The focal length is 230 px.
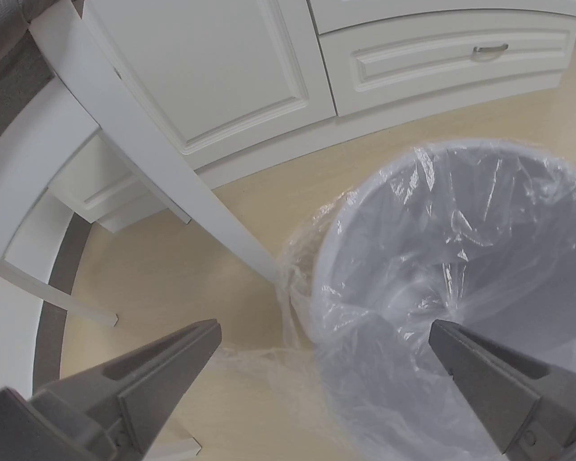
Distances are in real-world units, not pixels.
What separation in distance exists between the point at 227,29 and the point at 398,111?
406 millimetres

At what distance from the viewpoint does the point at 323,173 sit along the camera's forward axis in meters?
0.502

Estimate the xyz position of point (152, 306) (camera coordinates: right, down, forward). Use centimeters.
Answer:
(-31.0, 17.5, 48.8)

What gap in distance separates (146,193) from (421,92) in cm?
74.1

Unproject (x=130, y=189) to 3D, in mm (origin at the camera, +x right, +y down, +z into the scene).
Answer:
(-423, -100, 558)

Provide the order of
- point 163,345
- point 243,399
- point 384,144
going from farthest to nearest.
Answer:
1. point 384,144
2. point 243,399
3. point 163,345

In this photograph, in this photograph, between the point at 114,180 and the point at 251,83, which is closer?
the point at 251,83

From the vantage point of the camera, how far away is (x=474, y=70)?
1.153ft

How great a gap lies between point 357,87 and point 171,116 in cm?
38.6

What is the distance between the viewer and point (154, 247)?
0.585 meters

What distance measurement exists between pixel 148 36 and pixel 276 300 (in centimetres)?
50.1

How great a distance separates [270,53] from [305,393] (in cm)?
55.0

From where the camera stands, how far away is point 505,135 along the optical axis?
36.7 centimetres

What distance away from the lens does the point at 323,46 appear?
13.11 inches

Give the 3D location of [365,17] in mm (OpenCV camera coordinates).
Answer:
(121, -363, 285)

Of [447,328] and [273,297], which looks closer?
[447,328]

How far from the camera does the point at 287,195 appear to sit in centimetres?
50.8

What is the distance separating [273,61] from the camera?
13.89 inches

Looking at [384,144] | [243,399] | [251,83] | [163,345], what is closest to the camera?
[163,345]

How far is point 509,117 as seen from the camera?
384 millimetres

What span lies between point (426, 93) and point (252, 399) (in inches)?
27.61

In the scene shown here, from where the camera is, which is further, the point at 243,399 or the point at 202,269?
the point at 202,269

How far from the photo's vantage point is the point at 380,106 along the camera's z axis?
44.9 centimetres
